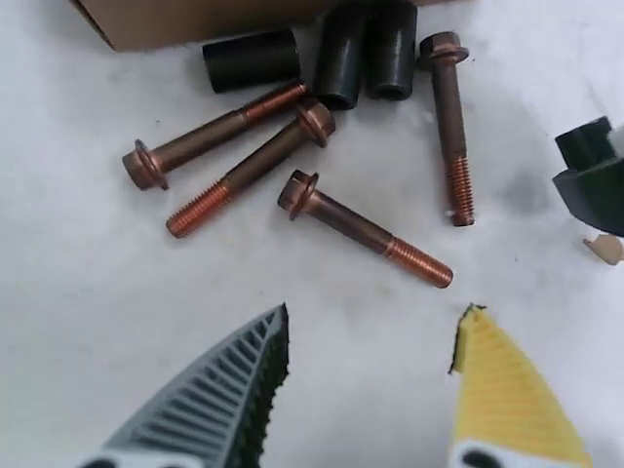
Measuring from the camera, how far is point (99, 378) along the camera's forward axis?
0.549 ft

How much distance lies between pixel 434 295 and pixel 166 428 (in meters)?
0.14

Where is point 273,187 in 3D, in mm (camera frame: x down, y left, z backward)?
(-19, 17, -185)

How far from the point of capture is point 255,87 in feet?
0.60

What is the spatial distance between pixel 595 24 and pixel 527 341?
0.541 feet

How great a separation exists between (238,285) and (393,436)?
9.6 centimetres

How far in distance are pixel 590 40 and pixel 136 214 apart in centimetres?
23.5

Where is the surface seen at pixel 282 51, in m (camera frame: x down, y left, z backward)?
(-0.070, 0.012, -0.170)

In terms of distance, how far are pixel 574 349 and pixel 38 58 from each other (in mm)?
268

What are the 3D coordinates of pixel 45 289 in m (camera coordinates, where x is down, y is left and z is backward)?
(0.021, 0.099, -0.164)

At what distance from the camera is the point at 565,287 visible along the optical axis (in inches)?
8.54

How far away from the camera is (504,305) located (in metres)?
0.21

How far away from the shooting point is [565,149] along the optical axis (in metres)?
0.16

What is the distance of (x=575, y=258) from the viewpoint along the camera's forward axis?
219 millimetres

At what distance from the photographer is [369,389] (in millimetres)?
192

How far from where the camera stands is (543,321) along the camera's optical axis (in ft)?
0.70

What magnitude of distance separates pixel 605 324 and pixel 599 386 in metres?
0.03

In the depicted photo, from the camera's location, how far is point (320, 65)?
178mm
